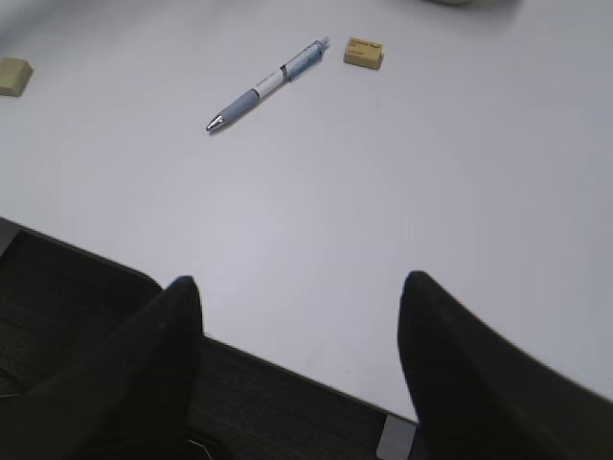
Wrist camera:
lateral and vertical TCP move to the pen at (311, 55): right 1.4 cm; up 2.6 cm
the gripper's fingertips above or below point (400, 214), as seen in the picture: below
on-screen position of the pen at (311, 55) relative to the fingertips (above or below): above
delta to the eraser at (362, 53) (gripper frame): right 6.0 cm; up 2.8 cm; forward 34.5 cm
